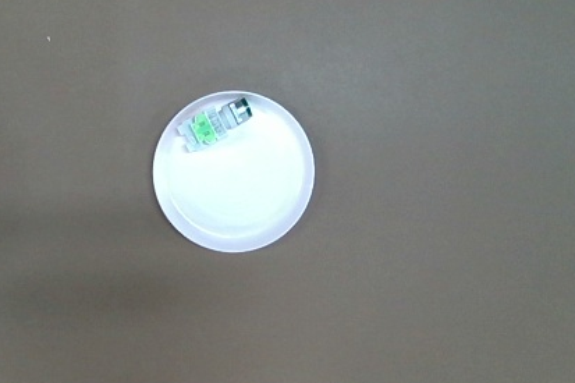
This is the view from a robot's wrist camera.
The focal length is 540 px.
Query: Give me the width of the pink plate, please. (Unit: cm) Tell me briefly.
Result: Just about 18.8 centimeters.
